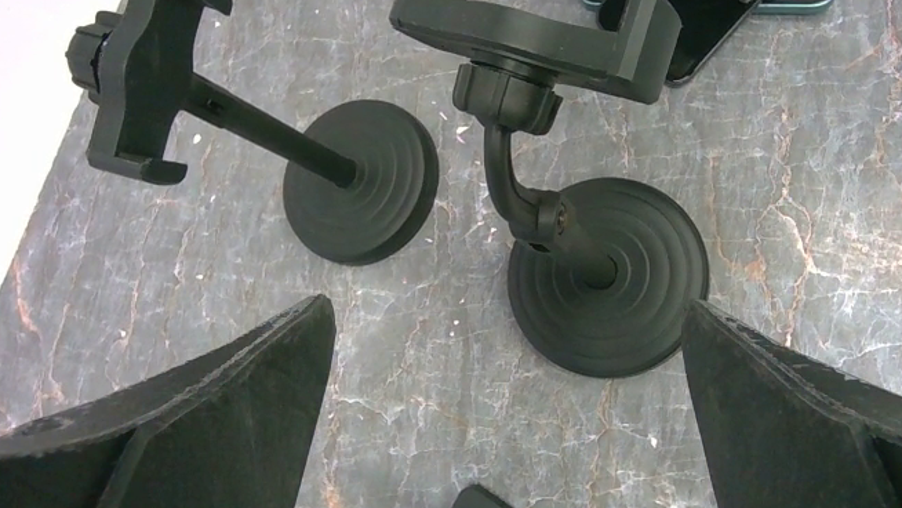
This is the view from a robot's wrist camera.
How far to go forward till I'm level with the phone stand at pixel (362, 169)? Tell me briefly. -> 20.3cm or so.
how much do we shift the wrist sideways to center the fingers on the phone stand at pixel (362, 169)
Tell me briefly. -> Around 9.7cm left.
